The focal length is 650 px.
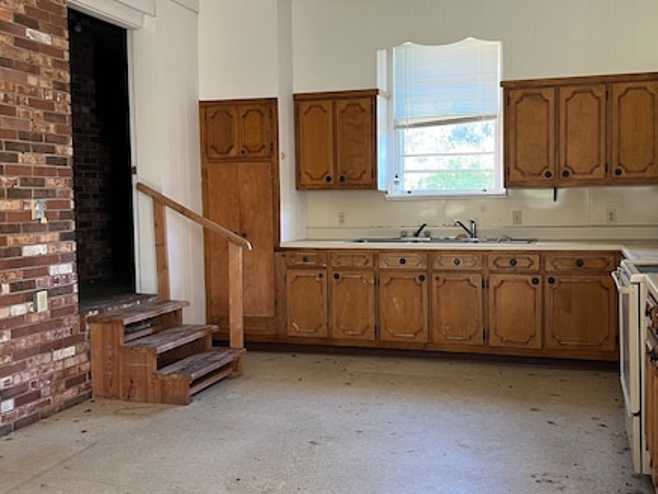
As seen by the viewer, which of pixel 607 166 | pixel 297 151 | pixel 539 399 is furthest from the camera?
pixel 297 151

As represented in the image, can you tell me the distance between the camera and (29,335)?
3741 mm

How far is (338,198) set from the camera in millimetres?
5637

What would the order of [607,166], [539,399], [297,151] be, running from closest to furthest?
[539,399], [607,166], [297,151]

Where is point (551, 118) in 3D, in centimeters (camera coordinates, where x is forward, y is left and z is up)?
(477, -167, 97)

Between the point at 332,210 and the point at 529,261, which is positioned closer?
the point at 529,261

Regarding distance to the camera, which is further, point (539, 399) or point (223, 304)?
point (223, 304)

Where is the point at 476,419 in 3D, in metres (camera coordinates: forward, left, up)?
(3.61, -0.83, -0.96)

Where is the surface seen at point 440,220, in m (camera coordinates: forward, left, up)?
(5.36, -0.93, 0.22)

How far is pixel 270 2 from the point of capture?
5.25 metres

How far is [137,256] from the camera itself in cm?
493

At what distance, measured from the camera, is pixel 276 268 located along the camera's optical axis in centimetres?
524

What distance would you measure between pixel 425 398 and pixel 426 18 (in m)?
3.01

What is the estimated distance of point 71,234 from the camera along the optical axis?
13.2 feet

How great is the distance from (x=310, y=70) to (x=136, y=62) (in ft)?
4.62

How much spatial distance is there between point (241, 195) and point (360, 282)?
1.23 metres

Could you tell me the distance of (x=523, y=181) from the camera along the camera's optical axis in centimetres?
485

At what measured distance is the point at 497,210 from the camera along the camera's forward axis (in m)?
5.19

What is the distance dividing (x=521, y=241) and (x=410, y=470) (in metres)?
2.44

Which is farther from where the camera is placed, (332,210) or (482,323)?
(332,210)

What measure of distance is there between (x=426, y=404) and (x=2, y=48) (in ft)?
10.1

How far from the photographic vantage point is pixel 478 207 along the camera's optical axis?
5243mm

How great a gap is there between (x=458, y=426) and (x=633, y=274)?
1.24 meters
